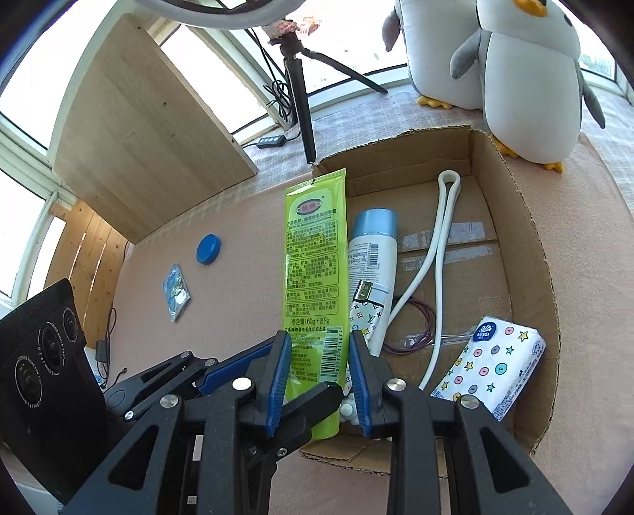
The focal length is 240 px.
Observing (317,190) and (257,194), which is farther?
(257,194)

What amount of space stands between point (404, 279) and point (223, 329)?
0.226 m

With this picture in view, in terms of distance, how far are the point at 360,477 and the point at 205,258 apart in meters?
0.347

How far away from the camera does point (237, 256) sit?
327mm

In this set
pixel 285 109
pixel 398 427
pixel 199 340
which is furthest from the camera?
pixel 285 109

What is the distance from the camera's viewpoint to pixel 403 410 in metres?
0.062

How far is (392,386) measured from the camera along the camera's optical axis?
0.241 ft

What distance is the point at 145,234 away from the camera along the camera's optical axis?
1.868ft

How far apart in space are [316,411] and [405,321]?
12.6cm

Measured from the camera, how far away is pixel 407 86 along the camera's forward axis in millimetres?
302

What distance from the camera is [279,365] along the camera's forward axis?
89mm

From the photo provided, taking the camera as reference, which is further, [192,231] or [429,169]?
[192,231]

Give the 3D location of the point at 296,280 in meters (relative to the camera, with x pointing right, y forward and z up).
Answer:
(-0.011, 0.129, -0.003)

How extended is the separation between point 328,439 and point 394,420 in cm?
13.5

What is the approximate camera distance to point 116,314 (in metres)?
0.536

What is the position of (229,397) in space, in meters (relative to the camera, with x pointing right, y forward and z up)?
(-0.028, 0.068, -0.039)

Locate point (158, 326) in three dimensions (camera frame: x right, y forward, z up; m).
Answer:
(-0.297, 0.380, -0.096)

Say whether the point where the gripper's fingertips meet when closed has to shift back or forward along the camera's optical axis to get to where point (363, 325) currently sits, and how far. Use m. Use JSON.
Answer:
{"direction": "forward", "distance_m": 0.032}

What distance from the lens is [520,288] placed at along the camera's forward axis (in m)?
0.138

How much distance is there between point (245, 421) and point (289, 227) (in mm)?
106

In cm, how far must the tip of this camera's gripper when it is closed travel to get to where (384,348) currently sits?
8.4

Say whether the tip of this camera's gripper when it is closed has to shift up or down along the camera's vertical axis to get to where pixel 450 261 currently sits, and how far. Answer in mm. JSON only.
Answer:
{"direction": "up", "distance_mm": 48}

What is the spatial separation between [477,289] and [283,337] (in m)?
0.160

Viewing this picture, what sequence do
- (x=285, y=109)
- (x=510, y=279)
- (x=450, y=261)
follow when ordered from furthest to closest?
(x=285, y=109) > (x=450, y=261) > (x=510, y=279)

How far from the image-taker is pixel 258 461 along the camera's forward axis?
6.7 centimetres

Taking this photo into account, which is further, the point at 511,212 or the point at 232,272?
the point at 232,272

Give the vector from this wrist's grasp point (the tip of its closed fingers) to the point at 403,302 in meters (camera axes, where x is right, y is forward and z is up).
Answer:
(0.068, 0.059, 0.014)
